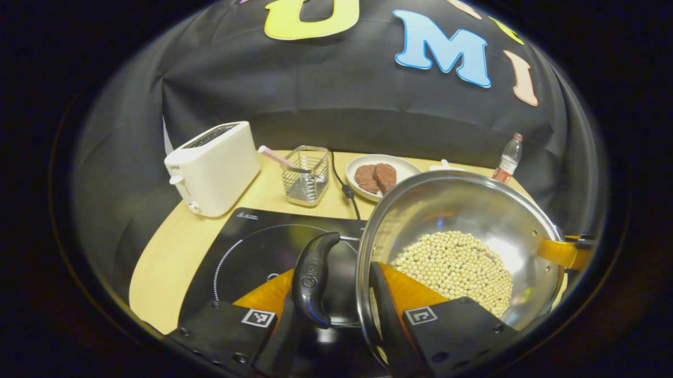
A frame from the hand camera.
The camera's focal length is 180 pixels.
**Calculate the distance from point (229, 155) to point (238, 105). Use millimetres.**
Approximately 296 millimetres.

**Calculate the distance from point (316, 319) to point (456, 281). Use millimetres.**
Approximately 177 millimetres.

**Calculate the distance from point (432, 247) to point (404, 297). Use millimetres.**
Approximately 145 millimetres.

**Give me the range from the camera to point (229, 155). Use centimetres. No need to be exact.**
Approximately 35 centimetres.

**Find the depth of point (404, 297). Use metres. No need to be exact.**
Approximately 0.08 metres.

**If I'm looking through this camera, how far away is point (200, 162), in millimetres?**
Approximately 265 millimetres.

